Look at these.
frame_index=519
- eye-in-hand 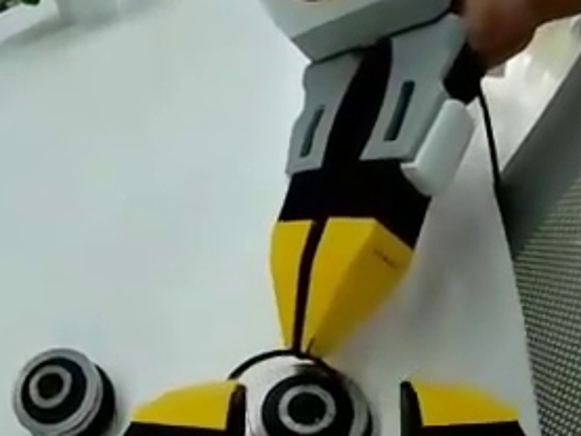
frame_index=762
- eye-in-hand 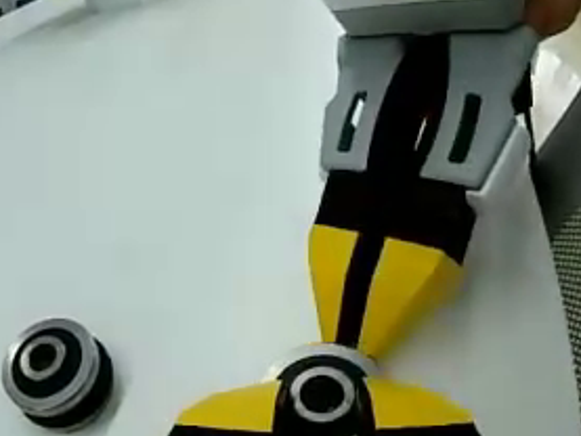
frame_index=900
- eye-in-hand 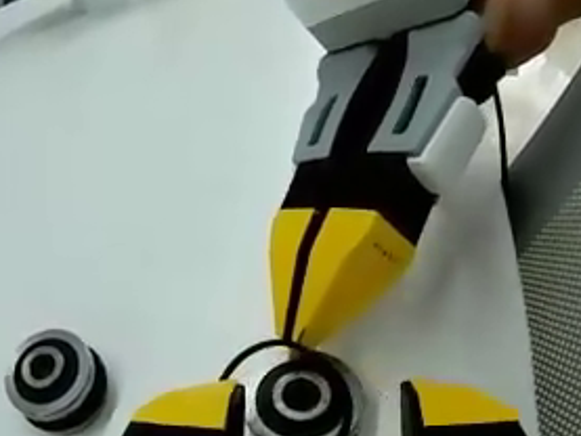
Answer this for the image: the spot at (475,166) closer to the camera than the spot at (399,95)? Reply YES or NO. NO
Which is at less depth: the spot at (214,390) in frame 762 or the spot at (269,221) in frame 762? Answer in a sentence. Between the spot at (269,221) in frame 762 and the spot at (214,390) in frame 762, the nearer to the camera turns out to be the spot at (214,390) in frame 762.
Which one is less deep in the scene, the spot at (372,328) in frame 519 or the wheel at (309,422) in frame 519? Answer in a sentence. Out of the spot at (372,328) in frame 519 and the wheel at (309,422) in frame 519, closest to the camera is the wheel at (309,422) in frame 519.
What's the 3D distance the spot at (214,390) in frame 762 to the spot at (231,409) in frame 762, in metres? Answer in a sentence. The spot at (214,390) in frame 762 and the spot at (231,409) in frame 762 sit about 0.056 m from each other.
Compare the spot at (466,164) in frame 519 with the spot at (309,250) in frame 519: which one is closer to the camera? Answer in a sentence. Of the spot at (466,164) in frame 519 and the spot at (309,250) in frame 519, the camera is closer to the spot at (309,250) in frame 519.
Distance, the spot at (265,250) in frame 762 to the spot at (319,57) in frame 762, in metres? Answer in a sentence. The distance from the spot at (265,250) in frame 762 to the spot at (319,57) in frame 762 is 0.247 m.
